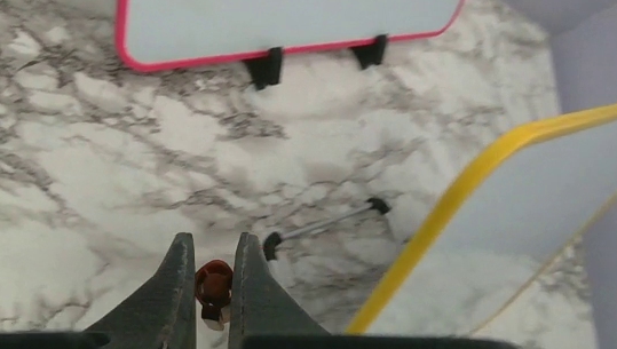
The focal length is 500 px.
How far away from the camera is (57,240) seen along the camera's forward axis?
0.947 feet

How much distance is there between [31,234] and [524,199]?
0.867 feet

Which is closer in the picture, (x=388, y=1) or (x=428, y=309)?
(x=428, y=309)

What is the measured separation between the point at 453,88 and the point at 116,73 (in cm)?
44.0

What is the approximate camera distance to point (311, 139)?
45.8cm

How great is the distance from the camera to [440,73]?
632 mm

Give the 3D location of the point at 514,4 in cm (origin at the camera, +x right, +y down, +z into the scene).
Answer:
(31.9, -26.8, 82.5)

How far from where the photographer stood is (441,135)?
0.599 meters

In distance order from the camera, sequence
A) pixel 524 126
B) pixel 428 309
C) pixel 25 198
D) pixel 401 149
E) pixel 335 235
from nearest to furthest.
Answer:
pixel 524 126 < pixel 428 309 < pixel 25 198 < pixel 335 235 < pixel 401 149

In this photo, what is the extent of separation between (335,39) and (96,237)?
0.913 ft

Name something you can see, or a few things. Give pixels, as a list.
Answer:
- reddish cap [213, 283]

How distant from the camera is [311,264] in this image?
422mm

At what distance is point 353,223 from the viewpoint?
0.466m

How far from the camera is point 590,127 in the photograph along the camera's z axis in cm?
20.1

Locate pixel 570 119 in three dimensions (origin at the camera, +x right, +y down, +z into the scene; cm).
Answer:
(9.0, -1.9, 18.5)

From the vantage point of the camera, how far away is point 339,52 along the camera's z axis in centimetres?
51.4

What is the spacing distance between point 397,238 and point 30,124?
350 mm

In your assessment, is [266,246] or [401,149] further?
[401,149]
